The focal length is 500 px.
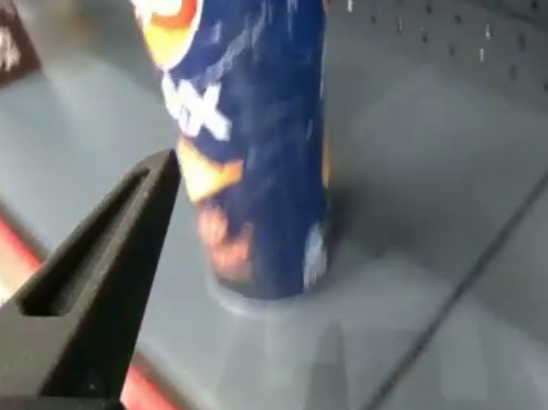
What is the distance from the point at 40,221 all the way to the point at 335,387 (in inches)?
7.95

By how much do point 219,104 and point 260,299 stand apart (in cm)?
12.6

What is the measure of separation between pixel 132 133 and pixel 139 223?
28.7 cm

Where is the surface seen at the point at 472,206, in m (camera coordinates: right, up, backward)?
(0.123, -0.001, -0.299)

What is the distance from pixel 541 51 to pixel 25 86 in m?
0.394

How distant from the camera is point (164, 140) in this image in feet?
1.198

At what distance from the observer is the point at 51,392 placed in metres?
0.071

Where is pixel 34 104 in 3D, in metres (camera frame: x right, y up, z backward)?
(-0.181, 0.078, -0.408)

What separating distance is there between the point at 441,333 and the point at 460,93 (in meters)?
0.208

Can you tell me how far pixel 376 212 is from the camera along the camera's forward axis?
0.989ft

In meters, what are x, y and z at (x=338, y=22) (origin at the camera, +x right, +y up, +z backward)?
(0.057, 0.163, -0.434)

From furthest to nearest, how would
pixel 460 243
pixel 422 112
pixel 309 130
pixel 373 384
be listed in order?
pixel 422 112 > pixel 460 243 > pixel 373 384 > pixel 309 130

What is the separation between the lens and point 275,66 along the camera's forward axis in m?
0.161

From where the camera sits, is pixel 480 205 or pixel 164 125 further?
pixel 164 125

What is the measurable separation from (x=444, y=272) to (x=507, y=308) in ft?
0.122

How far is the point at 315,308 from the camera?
0.857ft

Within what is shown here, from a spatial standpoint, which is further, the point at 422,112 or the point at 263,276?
the point at 422,112

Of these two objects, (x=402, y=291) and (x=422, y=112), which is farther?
(x=422, y=112)

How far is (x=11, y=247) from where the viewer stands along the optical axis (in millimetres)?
315

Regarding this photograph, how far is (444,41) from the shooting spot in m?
0.364

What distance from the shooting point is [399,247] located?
0.929 ft

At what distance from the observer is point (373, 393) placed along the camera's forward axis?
228 mm

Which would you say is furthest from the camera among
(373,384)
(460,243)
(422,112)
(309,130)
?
(422,112)
